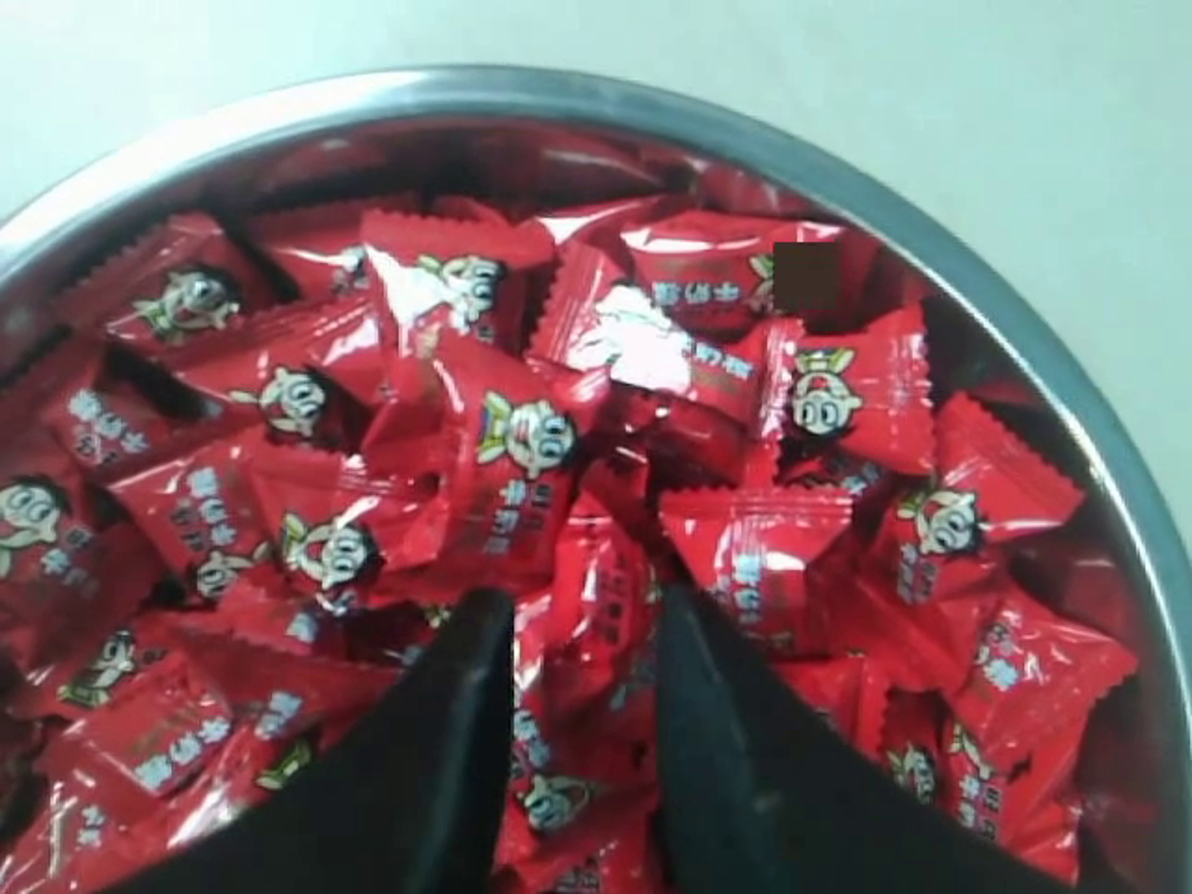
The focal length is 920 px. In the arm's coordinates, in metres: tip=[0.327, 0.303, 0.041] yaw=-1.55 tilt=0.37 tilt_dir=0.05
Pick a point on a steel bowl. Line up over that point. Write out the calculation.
Steel bowl: at (552, 138)
Where the gripper would land: (588, 633)
Error right in the picture ≈ -0.007 m
Error up in the picture ≈ 0.077 m
Picture right, in the arm's axes = (cos(yaw), sin(yaw)) = (cos(-1.55), sin(-1.55)) = (0.021, -1.000)
Picture up, in the arm's axes = (-sin(yaw), cos(yaw)) = (1.000, 0.021)
Move = error right · picture right + error up · picture up = -0.007 · (0.021, -1.000) + 0.077 · (1.000, 0.021) = (0.077, 0.009) m
New position = tip + move = (0.327, 0.303) + (0.077, 0.009) = (0.404, 0.312) m
Distance to move = √(0.077² + 0.009²) = 0.078 m
Lined up before moving (within 0.02 m)? 0.078 ≥ 0.02, so no
